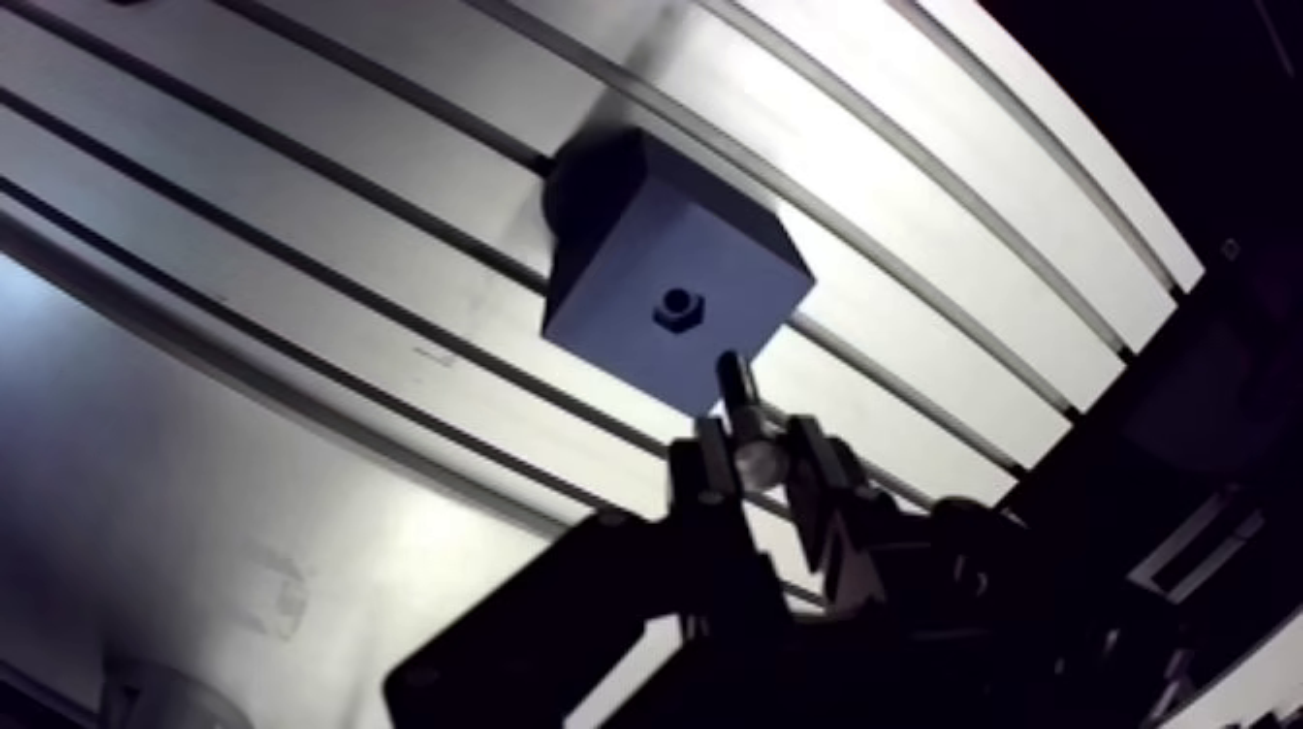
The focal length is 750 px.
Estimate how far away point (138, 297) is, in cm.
33.9
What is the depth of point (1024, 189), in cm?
31.5
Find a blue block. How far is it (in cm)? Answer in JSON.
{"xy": [681, 284], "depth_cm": 26.5}
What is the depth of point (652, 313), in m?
0.27
